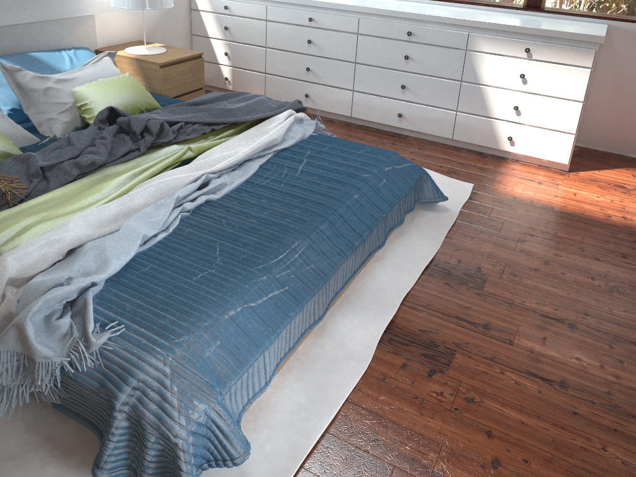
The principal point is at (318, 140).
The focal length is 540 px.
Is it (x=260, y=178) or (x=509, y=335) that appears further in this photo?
(x=260, y=178)

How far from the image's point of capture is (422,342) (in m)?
1.96

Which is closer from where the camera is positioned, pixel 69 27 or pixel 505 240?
pixel 505 240

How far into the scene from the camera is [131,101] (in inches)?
119

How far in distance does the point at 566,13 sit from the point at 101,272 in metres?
3.42

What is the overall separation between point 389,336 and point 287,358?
400 mm

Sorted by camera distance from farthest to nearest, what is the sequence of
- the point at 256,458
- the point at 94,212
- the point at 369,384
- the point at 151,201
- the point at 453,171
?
the point at 453,171
the point at 151,201
the point at 94,212
the point at 369,384
the point at 256,458

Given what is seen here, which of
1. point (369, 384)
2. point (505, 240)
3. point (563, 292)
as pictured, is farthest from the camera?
point (505, 240)

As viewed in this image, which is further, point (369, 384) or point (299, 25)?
point (299, 25)

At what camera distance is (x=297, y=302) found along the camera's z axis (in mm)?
1795

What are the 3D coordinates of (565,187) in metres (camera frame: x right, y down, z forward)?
(1.49, 0.29, 3.26)

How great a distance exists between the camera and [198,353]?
4.89 ft

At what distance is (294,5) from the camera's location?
4.07 m

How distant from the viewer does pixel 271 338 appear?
5.39ft

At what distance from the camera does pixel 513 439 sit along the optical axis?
1.60 m

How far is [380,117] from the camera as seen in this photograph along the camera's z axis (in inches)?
157

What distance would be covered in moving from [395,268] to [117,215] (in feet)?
3.85

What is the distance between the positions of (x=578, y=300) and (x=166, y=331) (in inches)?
65.8

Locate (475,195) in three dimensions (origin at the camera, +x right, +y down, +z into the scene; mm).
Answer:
(902, 316, 3104)

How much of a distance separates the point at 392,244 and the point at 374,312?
0.51 metres

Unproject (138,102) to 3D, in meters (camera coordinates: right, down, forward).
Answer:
(-1.01, -0.21, 3.07)

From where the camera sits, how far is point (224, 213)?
2.15 m

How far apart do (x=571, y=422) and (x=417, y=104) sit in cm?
243
